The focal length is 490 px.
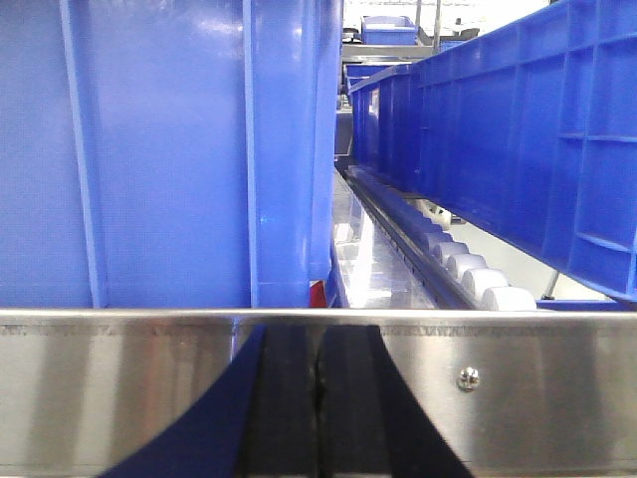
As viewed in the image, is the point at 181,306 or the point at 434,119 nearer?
the point at 181,306

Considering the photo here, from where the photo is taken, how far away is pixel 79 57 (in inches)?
7.72

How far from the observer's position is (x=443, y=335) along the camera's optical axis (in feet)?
0.70

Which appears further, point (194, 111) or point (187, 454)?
point (194, 111)

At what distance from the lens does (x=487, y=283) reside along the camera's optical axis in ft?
1.15

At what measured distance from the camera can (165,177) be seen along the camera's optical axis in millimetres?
216

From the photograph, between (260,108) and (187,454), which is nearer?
(187,454)

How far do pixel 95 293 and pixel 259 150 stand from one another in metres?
0.10

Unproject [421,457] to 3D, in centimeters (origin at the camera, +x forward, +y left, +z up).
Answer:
(6.8, -1.7, -3.3)

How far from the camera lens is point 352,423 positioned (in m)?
0.08

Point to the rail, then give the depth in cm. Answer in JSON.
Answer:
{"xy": [120, 389], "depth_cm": 21.6}

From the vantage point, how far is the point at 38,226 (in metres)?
0.22

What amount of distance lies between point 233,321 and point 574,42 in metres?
0.24

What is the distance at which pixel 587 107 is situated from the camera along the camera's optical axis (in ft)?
0.89

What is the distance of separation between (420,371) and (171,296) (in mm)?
118

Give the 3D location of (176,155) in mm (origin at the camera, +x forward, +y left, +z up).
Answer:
(213, 53, 28)

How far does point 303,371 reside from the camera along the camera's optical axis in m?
0.09

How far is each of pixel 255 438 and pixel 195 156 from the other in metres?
0.16
